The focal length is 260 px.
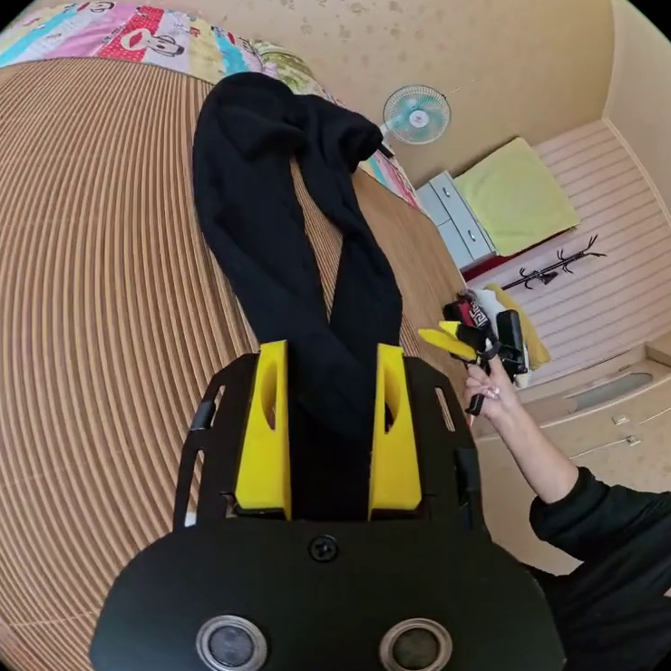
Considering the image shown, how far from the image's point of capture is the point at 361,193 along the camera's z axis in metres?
0.606

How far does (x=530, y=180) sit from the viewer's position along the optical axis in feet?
5.232

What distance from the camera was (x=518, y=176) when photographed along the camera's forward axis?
1653mm

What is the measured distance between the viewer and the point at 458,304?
727 millimetres

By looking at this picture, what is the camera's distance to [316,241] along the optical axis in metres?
0.347

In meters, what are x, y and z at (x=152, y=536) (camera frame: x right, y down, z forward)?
(-0.108, 0.115, 0.096)

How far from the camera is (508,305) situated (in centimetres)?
70.3

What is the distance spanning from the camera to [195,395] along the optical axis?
15.5 cm

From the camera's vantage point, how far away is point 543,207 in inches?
62.38

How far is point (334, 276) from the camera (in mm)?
343
